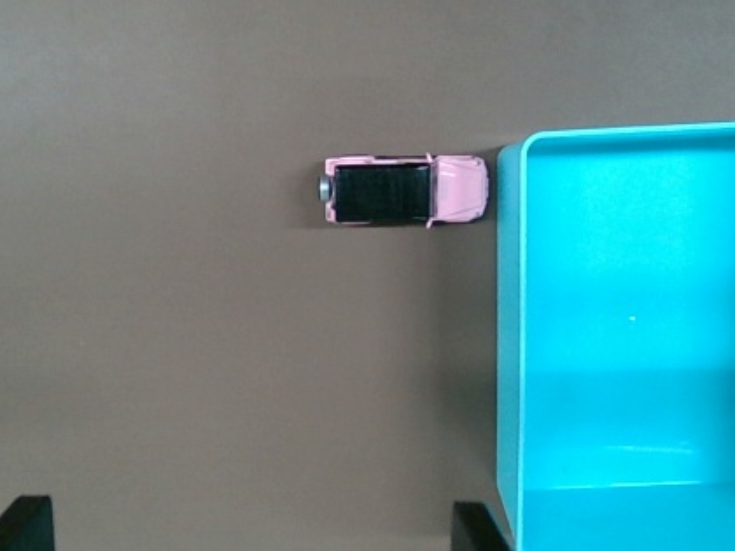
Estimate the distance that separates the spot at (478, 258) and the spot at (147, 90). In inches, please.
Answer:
10.8
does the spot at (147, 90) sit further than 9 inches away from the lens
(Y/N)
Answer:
Y
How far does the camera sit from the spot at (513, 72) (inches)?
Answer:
19.3
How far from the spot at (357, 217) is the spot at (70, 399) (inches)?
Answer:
10.9
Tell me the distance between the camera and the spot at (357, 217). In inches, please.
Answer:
18.4
